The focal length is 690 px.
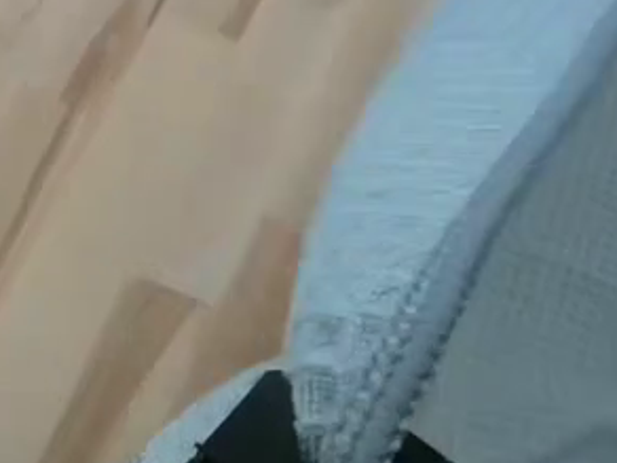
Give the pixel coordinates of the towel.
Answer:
[548, 212]

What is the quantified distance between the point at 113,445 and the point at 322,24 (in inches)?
8.96

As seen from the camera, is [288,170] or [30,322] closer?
[30,322]

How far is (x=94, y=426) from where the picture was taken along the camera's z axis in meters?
0.27

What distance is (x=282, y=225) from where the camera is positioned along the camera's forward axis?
316mm

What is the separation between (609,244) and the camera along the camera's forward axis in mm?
322

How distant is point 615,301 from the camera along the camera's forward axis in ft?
1.03

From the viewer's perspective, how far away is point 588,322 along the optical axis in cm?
30.9

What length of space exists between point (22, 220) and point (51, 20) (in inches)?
4.16

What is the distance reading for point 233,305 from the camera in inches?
11.80

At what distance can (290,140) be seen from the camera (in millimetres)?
332

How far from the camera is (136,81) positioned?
0.33 meters

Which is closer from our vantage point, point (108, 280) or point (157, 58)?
point (108, 280)

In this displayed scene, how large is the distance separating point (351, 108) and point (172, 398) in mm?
163

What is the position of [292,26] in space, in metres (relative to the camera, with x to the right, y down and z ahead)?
(-0.009, -0.103, 0.353)

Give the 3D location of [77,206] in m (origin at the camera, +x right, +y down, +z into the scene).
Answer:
(-0.105, -0.012, 0.303)

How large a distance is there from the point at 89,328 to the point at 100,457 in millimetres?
55

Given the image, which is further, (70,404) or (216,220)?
(216,220)
